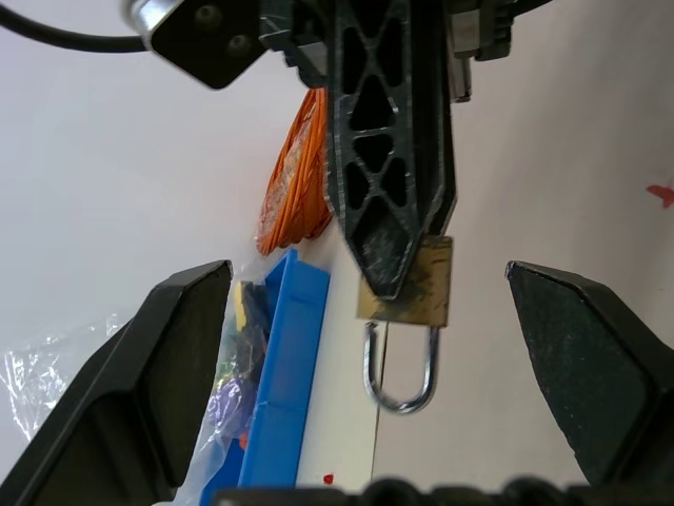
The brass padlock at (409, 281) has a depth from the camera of 0.10 m.
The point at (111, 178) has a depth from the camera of 0.65 m.
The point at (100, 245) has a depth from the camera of 0.61 m.
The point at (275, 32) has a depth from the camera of 0.11 m.
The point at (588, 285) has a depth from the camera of 0.08 m.
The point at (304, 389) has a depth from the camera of 0.45 m.
